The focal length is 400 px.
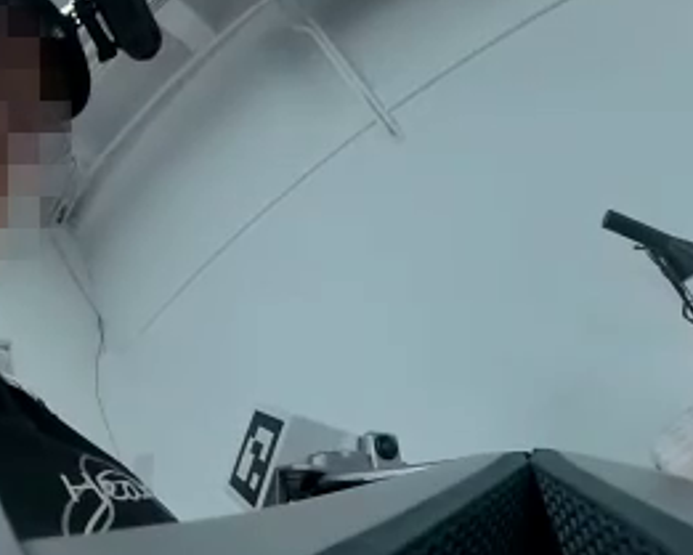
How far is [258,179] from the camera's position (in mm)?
1749

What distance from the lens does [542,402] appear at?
1042 mm

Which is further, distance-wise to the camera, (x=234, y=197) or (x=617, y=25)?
(x=234, y=197)

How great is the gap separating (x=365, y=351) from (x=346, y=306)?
0.549 ft

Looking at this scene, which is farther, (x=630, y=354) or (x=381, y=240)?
(x=381, y=240)

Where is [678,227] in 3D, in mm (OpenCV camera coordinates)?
(936, -146, 878)

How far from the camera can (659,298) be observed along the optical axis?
88.9cm

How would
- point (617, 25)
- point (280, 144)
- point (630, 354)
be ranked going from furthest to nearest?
point (280, 144) > point (617, 25) > point (630, 354)

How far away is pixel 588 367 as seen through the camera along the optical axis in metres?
0.982

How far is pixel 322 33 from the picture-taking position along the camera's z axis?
5.321 ft

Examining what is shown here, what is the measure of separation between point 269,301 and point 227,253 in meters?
0.316

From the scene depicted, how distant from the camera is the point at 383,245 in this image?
1.388 m

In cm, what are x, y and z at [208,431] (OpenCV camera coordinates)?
(-58.7, 61.0, 171.4)

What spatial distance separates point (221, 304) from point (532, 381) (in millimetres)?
1245

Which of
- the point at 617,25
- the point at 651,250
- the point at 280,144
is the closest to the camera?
the point at 651,250

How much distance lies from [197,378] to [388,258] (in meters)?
0.984

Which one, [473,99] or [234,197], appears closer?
[473,99]

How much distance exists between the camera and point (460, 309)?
121.4 centimetres

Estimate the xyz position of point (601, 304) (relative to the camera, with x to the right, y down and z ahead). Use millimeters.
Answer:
(708, 87, 982)

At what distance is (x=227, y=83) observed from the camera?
200.5cm

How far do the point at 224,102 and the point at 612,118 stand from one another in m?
1.749

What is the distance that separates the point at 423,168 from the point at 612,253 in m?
0.699

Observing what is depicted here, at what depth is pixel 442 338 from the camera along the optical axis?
1.233 m
